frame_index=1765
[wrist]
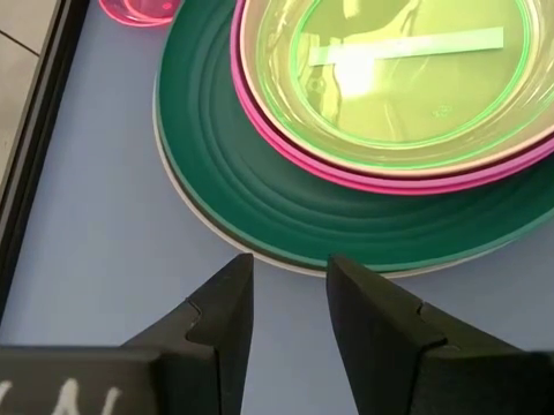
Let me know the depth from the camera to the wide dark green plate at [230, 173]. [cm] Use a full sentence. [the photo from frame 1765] The distance from the camera to the wide dark green plate at [230, 173] is 22.6 cm.
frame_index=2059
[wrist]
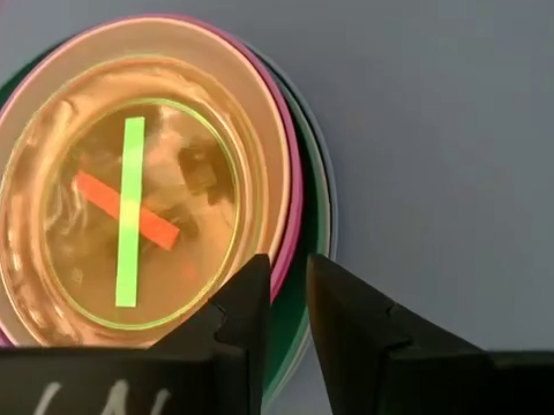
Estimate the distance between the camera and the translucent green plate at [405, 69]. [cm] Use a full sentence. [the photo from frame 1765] The translucent green plate at [405, 69] lies at roughly 20.3 cm from the camera.
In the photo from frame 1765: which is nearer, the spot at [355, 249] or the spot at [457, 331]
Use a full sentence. Of the spot at [355, 249] and the spot at [457, 331], the lower depth value goes to the spot at [457, 331].
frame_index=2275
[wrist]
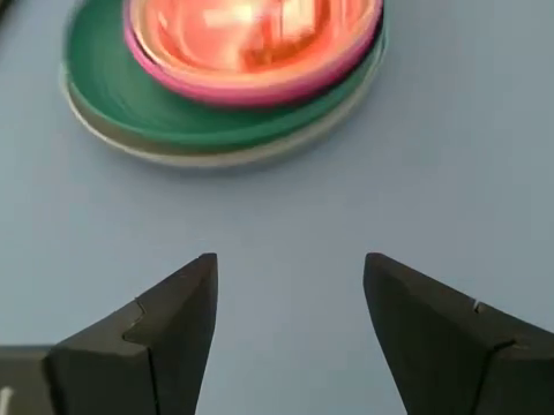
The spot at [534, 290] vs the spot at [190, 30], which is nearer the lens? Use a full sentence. Between the spot at [534, 290] and the spot at [190, 30], the lens is nearest to the spot at [534, 290].
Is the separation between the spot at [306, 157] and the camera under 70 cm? yes
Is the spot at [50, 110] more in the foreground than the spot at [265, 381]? no
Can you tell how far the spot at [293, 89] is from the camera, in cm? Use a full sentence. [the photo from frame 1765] The estimated depth of the spot at [293, 89] from the camera is 20.8 cm.
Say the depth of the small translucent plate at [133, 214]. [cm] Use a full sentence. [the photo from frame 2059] From where the picture was taken, the small translucent plate at [133, 214] is about 19.0 cm away.
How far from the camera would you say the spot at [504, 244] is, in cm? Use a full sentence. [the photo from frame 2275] Looking through the camera, the spot at [504, 244] is about 23.5 cm away.
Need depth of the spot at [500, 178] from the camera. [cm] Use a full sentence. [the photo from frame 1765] In camera coordinates, the spot at [500, 178] has a depth of 17.4 cm.
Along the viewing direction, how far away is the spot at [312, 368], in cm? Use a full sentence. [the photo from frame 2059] The camera sees the spot at [312, 368] at a depth of 18.5 cm.
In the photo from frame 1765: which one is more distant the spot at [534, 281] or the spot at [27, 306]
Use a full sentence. Comparing the spot at [534, 281] with the spot at [27, 306], the object at greater depth is the spot at [27, 306].
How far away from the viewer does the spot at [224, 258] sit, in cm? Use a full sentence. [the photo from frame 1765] The camera depth at the spot at [224, 258] is 24.0 cm.
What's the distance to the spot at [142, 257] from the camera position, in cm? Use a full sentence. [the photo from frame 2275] The z-distance from the camera to the spot at [142, 257] is 25.1 cm.
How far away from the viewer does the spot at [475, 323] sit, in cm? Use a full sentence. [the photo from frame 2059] The camera sees the spot at [475, 323] at a depth of 16.9 cm.
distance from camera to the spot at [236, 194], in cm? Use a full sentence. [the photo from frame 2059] The spot at [236, 194] is at a depth of 17.4 cm.
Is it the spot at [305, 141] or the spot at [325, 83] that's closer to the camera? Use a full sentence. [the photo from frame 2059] Between the spot at [305, 141] and the spot at [325, 83], the one more in the foreground is the spot at [305, 141].
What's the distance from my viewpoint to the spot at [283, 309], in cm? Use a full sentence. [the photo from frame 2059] The picture puts the spot at [283, 309] at a depth of 16.5 cm.
